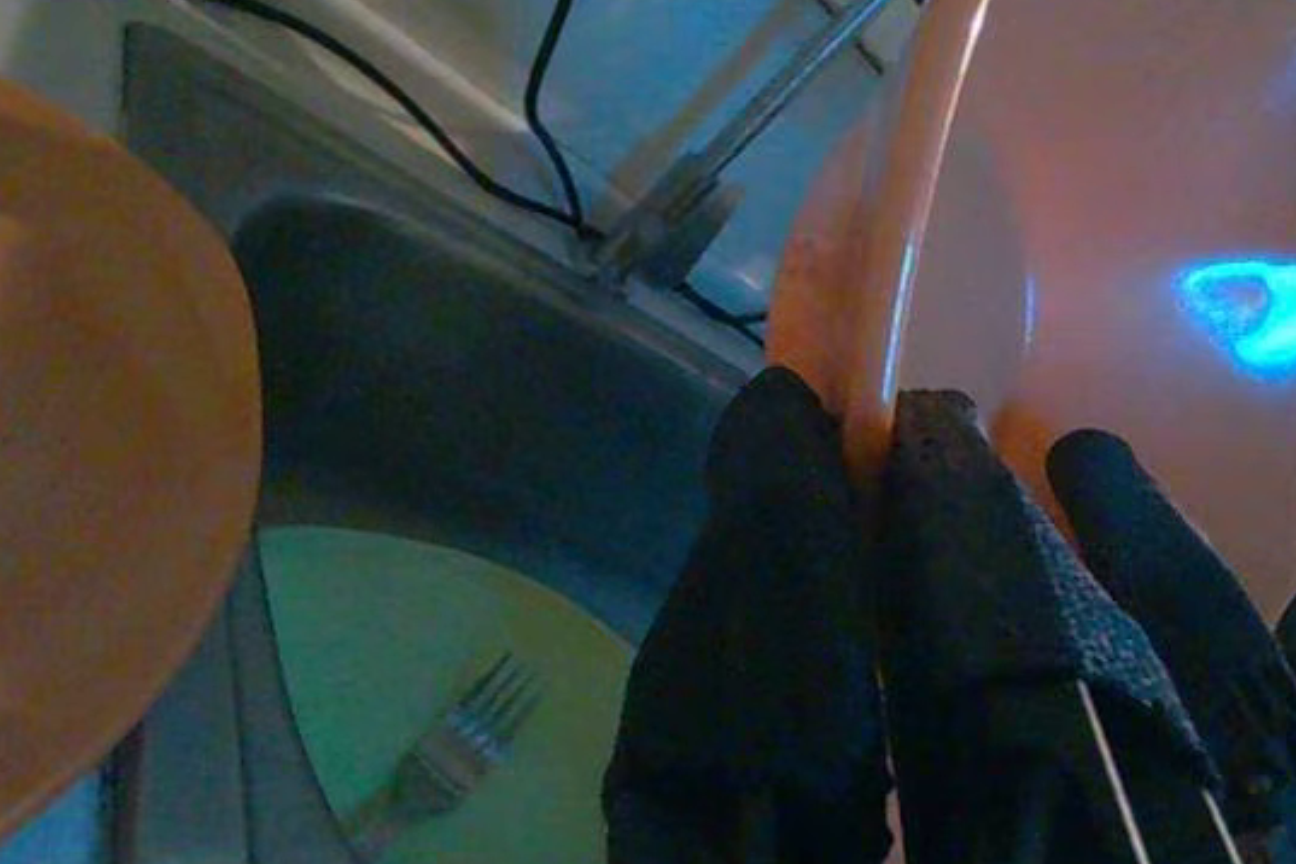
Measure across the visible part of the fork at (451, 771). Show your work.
Physical span ≈ 2.7 cm
Opposite edges: (419, 739), (470, 790)
Span in pixels = sqrt((470 - 419)^2 + (790 - 739)^2) = 72 px
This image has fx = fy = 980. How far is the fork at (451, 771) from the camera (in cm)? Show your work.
Distance from the camera = focal length * physical span / span in pixels = 980 * 2.7 / 72 = 36.8 cm
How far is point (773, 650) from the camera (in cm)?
6.2
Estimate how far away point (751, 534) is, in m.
0.070
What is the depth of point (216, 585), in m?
0.194
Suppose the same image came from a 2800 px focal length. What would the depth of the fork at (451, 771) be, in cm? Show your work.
Distance from the camera = focal length * physical span / span in pixels = 2800 * 2.7 / 72 = 105.0 cm
